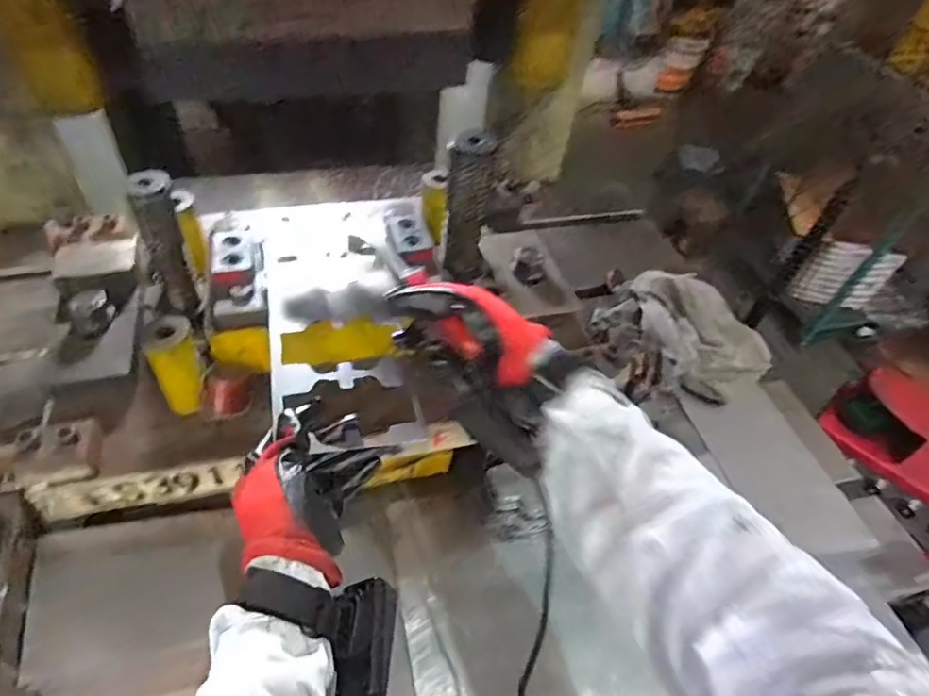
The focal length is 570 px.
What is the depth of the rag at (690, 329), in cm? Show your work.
Edges: (592, 338), (764, 338)
Physical size ≈ 23.8 cm
Size in pixels = 764 - 592 = 172 px
Distance from the camera = focal length × physical size / size in pixels = 570 × 23.8 / 172 = 78.9 cm
